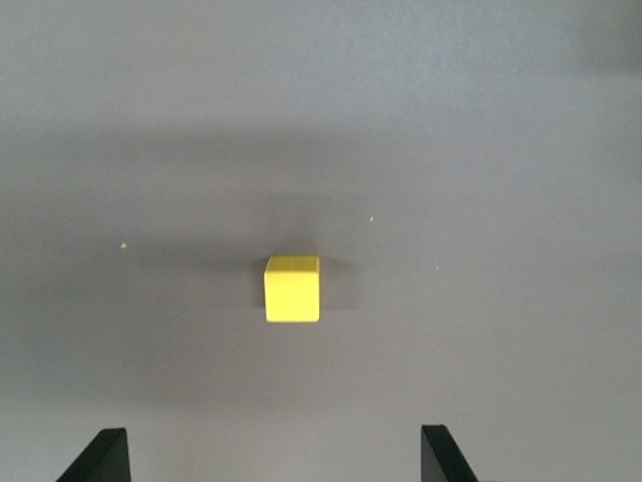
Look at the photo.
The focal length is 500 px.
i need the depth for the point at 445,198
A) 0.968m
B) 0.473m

B)

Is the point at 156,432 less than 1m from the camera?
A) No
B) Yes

B)

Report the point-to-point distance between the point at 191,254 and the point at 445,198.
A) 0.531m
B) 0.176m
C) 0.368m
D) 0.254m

D)

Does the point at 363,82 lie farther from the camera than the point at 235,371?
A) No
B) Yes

A)

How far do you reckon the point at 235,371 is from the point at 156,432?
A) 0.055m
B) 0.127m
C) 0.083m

B)

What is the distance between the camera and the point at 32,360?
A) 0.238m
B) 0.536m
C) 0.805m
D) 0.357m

B)

